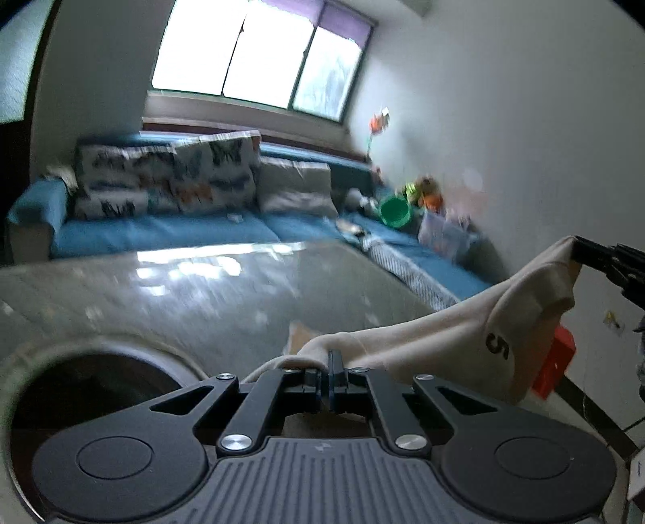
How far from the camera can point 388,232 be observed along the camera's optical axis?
6.853 feet

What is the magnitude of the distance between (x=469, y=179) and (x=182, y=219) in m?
1.984

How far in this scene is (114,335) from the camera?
1.022ft

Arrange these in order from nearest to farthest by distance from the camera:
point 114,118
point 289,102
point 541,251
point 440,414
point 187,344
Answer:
point 440,414
point 187,344
point 114,118
point 541,251
point 289,102

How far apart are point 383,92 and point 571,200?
2016mm

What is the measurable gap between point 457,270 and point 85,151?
2.397m

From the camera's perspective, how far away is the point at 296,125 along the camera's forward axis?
262.7 centimetres

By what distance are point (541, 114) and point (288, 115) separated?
2195 millimetres

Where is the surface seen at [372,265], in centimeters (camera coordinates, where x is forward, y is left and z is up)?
(72.5, -11.5, 4.7)

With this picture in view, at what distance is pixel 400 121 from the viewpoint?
2412 mm

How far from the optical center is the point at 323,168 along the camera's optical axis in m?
2.128

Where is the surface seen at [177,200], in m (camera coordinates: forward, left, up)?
(1.477, 0.817, 0.464)

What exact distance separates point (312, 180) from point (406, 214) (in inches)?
29.46

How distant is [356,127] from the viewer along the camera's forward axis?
283.9 centimetres

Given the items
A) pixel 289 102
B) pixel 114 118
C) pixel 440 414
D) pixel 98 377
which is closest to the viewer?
pixel 440 414

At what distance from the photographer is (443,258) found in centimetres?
197.0

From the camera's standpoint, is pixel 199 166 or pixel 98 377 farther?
pixel 199 166

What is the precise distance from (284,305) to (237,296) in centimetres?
7.7

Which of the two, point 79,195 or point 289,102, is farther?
point 289,102

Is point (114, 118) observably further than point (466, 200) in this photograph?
No

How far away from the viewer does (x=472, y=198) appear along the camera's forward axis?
6.586 ft

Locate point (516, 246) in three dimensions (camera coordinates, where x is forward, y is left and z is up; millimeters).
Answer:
(1778, -1327, 261)

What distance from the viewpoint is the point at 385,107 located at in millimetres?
2517
